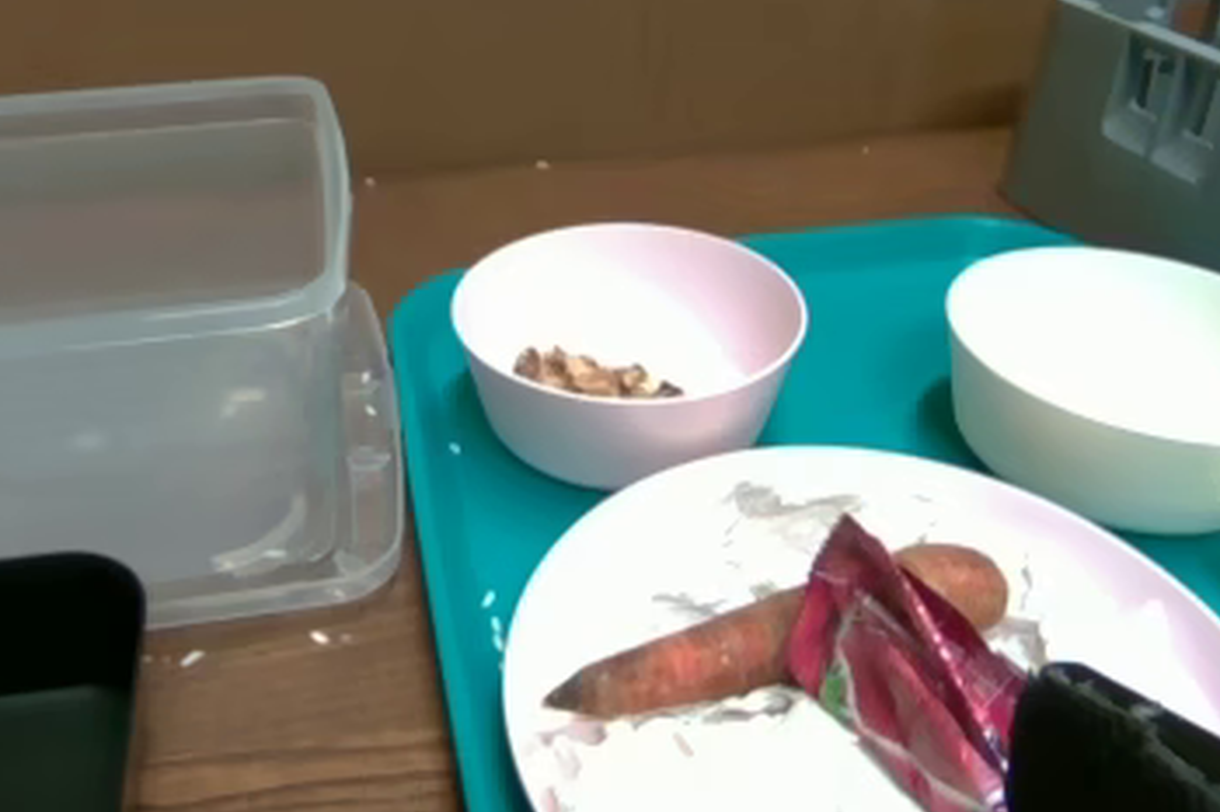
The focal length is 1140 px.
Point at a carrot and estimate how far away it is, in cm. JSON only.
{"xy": [723, 656], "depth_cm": 28.9}
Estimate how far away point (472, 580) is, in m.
0.34
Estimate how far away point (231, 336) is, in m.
0.29
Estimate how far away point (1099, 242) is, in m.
0.51
